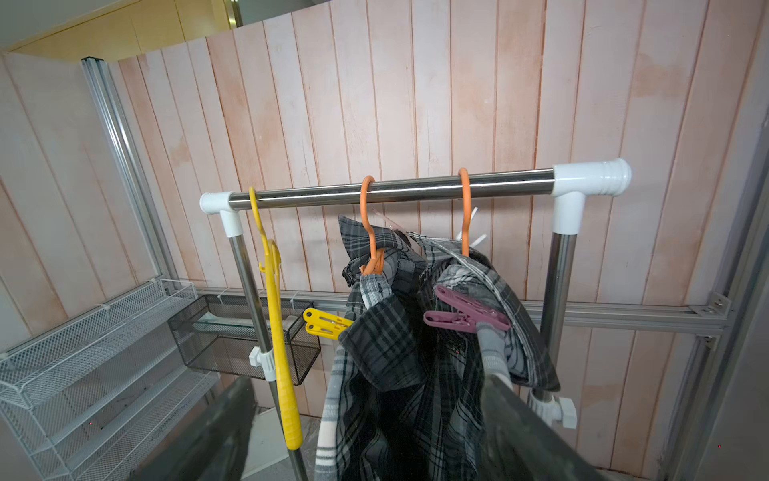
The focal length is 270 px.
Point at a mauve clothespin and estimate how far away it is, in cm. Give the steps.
Location: (466, 312)
Edge pixels: (462, 332), (475, 300)
Size in the image = sqrt((475 - 462)**2 + (332 - 300)**2) = 35 px
Actual size ~ 2.4 cm
Depth = focal length * actual size / size in the image = 270 * 2.4 / 35 = 18.5 cm
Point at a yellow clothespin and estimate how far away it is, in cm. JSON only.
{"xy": [325, 323], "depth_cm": 24.8}
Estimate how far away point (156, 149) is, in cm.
67.6
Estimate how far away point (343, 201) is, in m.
0.316
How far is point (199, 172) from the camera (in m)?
0.667
